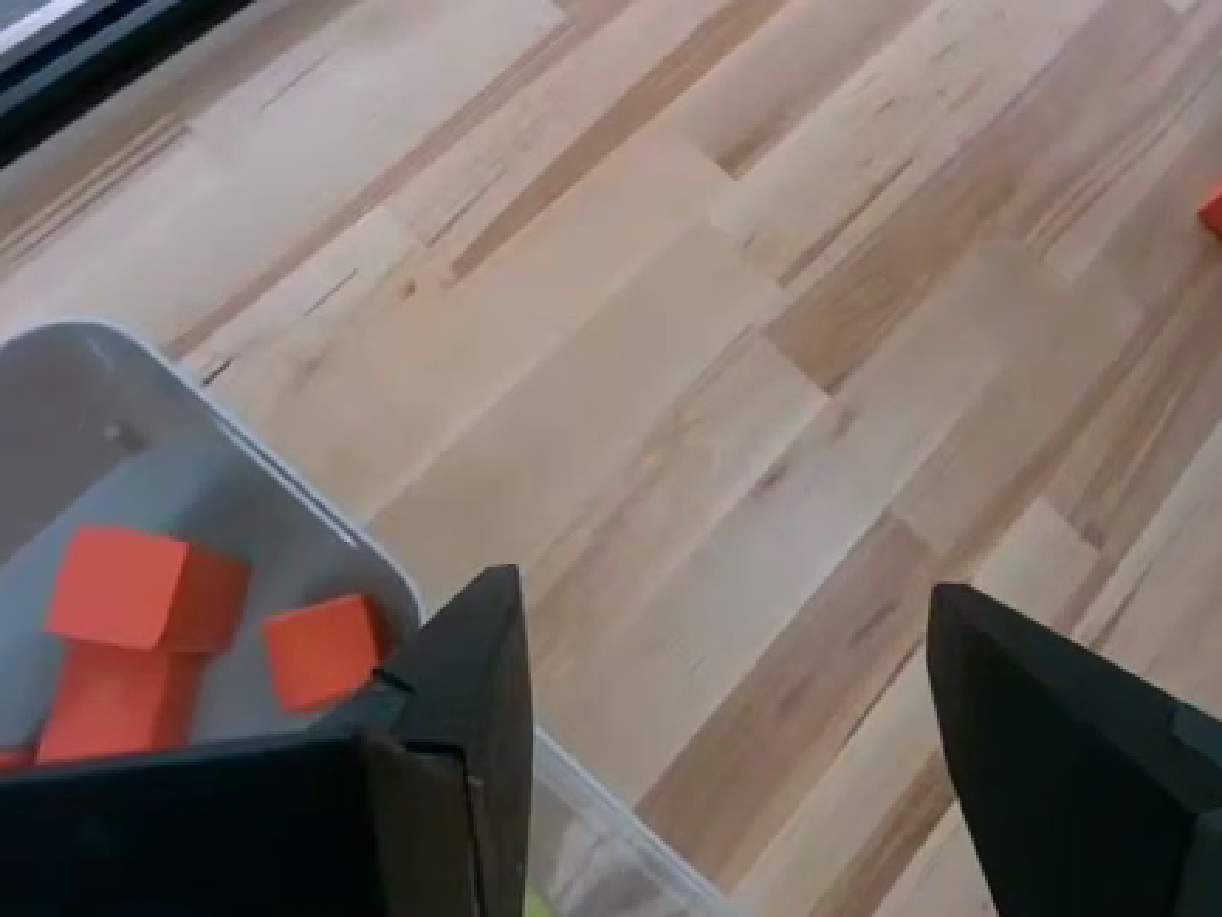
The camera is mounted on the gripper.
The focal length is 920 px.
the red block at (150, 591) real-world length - 5.4 cm
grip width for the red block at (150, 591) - 3.0 cm
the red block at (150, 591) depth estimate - 24.8 cm
